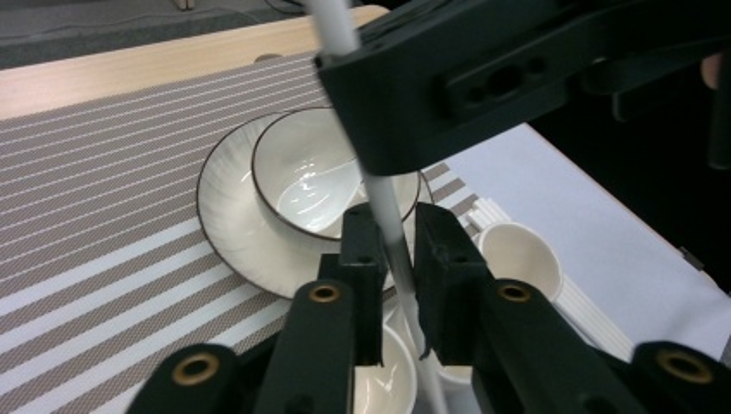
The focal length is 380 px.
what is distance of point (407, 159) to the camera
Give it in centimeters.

about 6.7 centimeters

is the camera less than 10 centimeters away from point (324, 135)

no

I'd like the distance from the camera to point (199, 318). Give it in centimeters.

about 24.4 centimeters

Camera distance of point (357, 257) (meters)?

about 0.078 meters

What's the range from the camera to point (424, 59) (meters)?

about 0.061 meters

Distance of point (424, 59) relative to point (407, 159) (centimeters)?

about 1.7 centimeters

